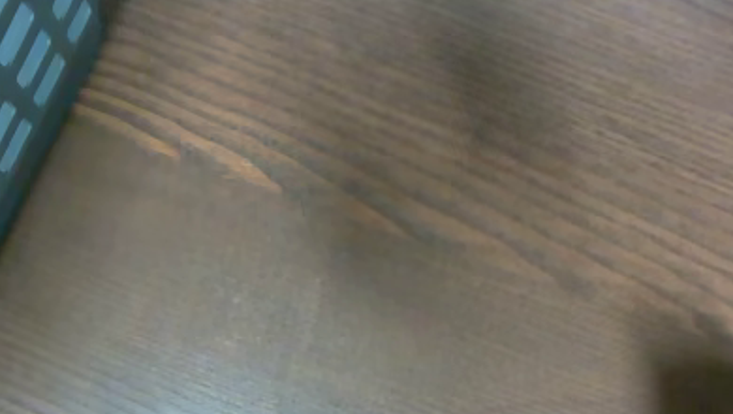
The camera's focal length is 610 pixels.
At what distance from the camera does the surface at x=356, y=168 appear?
35 centimetres, roughly.

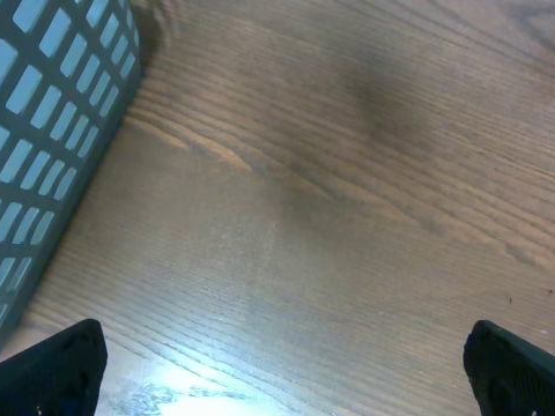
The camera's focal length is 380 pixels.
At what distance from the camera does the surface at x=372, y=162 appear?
35 centimetres, roughly.

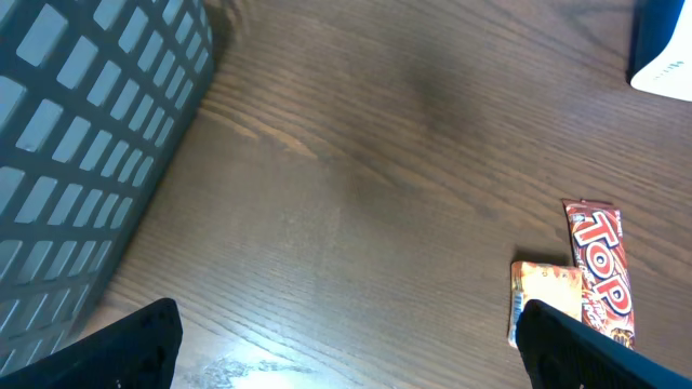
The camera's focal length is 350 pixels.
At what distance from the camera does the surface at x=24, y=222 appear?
18 centimetres, roughly.

